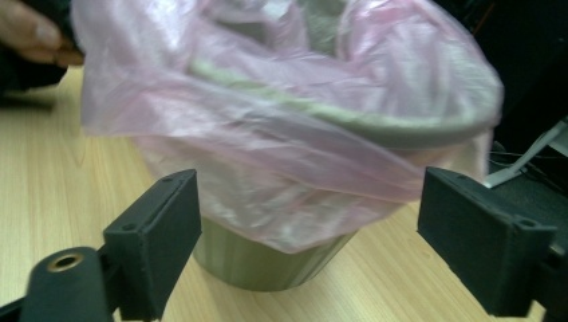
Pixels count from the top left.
From the camera's viewpoint, is the surface at x=557, y=220 closer in than the surface at x=208, y=286? True or false?

False

Report the point-to-point distance between the surface at x=557, y=220 and the surface at x=208, y=286. Tell me briefly.

Approximately 189.9 centimeters.

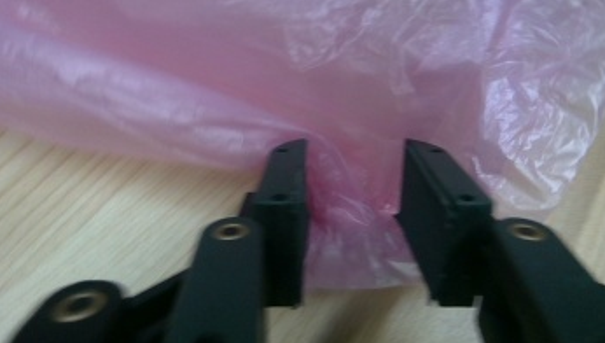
Report the point-to-point distance between the surface at x=229, y=184 and the bag at x=305, y=63. Tell me briefly.

Approximately 4.6 centimeters.

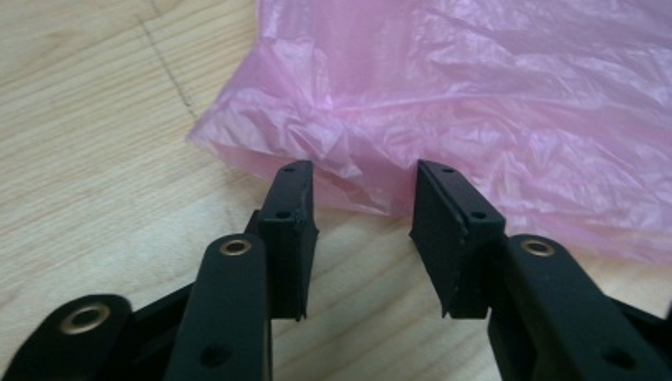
Report the point-to-point distance between the pink plastic bag at x=482, y=95 and the surface at x=479, y=43. Tell me briefly.

Approximately 3.0 centimeters.

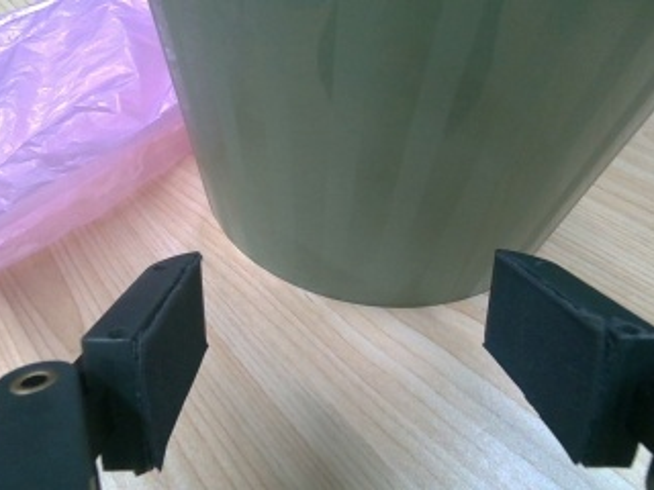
Report the point-to-point distance between the surface at x=229, y=27 and the surface at x=360, y=33. Tell me briefly.

Approximately 3.2 centimeters.

